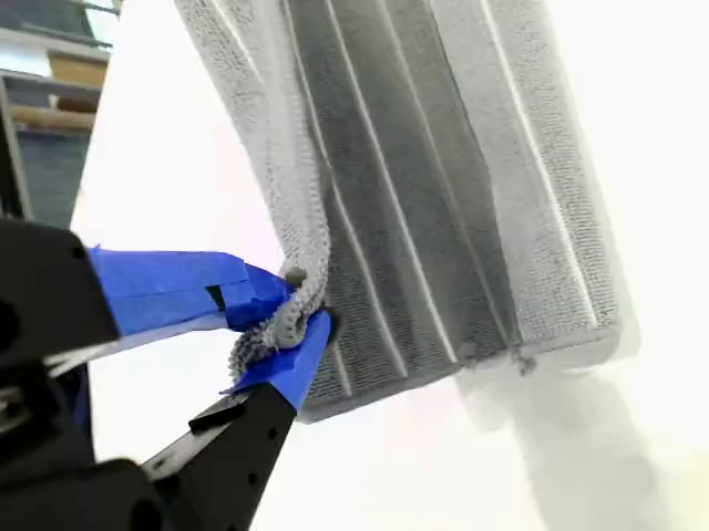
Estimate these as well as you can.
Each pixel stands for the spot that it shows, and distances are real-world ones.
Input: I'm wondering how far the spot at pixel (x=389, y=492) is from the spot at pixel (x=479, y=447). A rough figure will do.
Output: 2 inches
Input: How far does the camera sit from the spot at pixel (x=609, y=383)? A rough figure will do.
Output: 7 inches
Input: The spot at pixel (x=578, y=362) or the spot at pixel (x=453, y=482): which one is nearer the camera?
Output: The spot at pixel (x=578, y=362)
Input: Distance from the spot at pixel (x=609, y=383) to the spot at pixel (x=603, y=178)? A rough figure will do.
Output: 3 inches
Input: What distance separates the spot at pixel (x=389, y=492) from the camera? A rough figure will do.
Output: 9 inches
